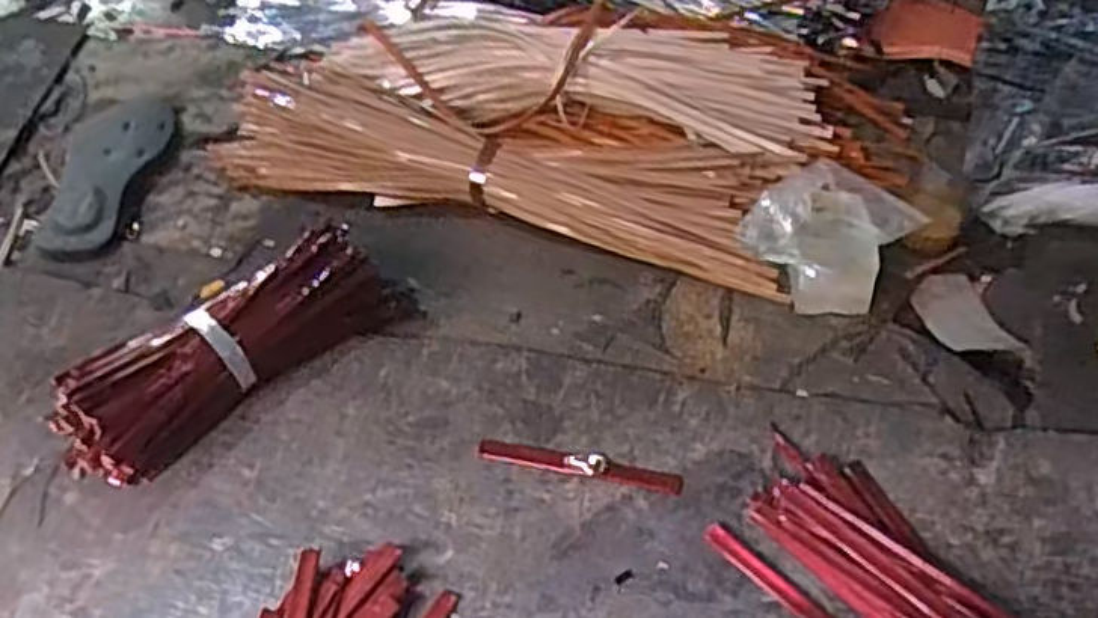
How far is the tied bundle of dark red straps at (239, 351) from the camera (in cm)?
74.6
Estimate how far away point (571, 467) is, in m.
0.690
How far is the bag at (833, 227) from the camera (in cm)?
82.9
